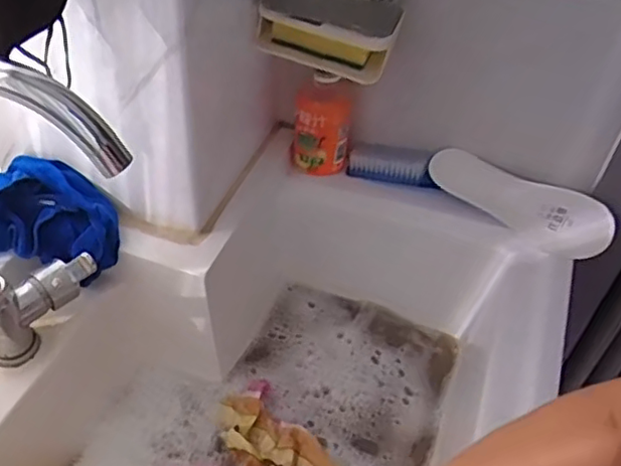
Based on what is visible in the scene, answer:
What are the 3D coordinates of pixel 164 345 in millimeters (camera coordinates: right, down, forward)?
(-166, 128, 697)

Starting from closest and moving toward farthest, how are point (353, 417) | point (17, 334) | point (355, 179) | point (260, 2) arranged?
1. point (17, 334)
2. point (260, 2)
3. point (353, 417)
4. point (355, 179)

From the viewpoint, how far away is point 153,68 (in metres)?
0.551

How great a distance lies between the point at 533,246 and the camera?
28.34 inches

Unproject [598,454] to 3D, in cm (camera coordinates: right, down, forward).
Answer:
(15.6, 12.2, 36.5)

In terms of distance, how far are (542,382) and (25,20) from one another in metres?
0.701

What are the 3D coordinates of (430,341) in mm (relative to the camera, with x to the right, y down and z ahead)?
(145, 135, 801)

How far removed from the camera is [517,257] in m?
0.717

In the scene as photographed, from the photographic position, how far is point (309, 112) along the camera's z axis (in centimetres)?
74.0

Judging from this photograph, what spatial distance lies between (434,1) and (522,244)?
0.889ft

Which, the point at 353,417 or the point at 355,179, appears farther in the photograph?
the point at 355,179

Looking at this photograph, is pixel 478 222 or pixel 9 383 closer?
pixel 9 383

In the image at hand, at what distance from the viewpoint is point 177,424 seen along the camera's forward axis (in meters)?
0.664

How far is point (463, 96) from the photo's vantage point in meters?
0.786

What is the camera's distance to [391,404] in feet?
2.394

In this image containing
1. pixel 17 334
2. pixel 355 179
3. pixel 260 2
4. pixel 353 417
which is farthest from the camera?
pixel 355 179

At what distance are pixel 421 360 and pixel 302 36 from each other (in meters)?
0.406

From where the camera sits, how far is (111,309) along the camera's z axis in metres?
0.653

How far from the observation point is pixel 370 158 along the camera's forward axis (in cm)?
77.7

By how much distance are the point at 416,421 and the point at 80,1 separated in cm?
55.2

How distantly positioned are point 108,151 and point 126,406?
38.3 centimetres

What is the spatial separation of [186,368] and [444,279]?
12.84 inches

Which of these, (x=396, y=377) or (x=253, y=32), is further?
(x=396, y=377)
